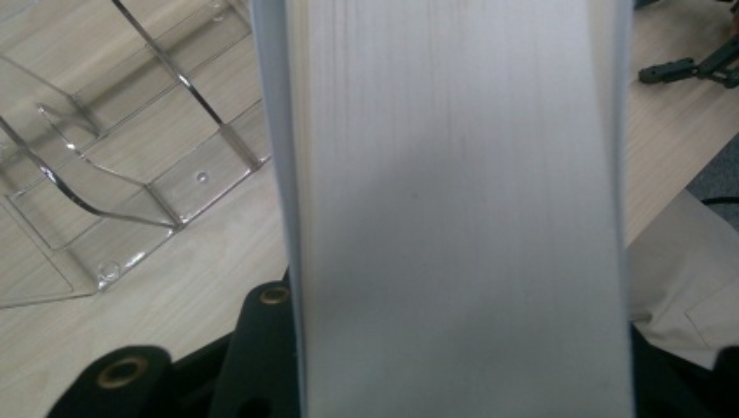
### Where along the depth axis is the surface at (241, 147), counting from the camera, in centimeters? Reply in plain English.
Roughly 31.9 cm.

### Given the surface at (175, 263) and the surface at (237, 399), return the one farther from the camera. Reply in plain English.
The surface at (175, 263) is more distant.

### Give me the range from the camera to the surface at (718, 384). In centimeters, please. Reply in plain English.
About 6.4 cm from the camera.

